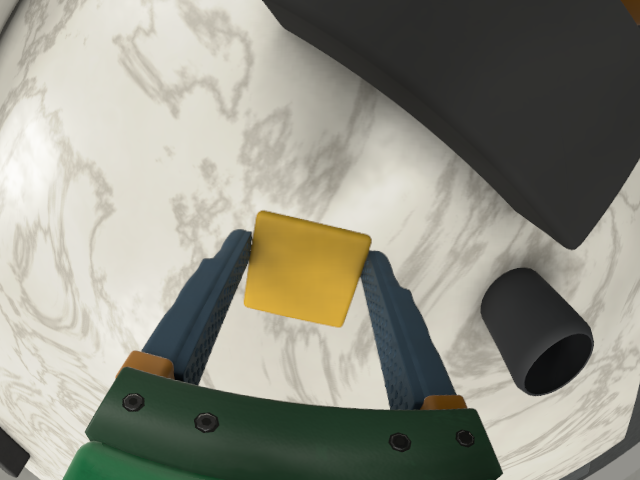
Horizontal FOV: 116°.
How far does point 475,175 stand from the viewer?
0.260 m

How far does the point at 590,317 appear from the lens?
31.7 cm

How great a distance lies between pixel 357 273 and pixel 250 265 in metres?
0.057

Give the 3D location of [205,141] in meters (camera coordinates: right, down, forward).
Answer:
(-0.103, -0.088, 0.263)

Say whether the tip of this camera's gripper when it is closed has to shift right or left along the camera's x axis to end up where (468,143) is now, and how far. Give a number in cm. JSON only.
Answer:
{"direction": "right", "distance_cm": 9.4}

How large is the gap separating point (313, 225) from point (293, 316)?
5.7 centimetres

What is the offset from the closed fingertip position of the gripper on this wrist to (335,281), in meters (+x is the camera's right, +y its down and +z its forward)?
(0.015, 0.014, -0.001)

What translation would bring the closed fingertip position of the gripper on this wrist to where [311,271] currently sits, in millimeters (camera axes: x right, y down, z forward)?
(2, 9, -3)

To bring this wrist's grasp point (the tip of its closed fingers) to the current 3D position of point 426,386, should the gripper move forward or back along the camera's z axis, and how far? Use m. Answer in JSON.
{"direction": "back", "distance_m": 0.089}

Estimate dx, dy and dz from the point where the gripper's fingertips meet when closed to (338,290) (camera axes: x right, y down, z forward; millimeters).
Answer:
(16, 19, 1)

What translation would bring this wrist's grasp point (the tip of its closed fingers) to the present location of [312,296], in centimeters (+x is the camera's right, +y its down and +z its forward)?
(0.2, 2.3, 0.4)

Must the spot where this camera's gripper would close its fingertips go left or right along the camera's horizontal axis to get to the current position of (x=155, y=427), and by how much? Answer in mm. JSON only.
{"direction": "left", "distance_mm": 23}

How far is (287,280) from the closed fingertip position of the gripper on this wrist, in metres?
0.018

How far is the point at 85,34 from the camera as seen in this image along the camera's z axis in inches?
8.57

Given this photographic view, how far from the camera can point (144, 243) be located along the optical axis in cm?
30.9

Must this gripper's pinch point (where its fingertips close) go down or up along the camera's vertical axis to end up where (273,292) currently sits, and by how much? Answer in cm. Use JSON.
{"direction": "down", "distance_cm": 2.1}

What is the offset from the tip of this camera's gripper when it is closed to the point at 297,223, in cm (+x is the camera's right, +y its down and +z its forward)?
(-0.5, -1.6, -1.3)

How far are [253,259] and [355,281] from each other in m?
0.055

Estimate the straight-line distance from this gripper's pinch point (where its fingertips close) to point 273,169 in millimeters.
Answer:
129

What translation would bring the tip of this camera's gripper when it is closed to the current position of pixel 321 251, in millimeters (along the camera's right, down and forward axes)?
(7, -2, -8)
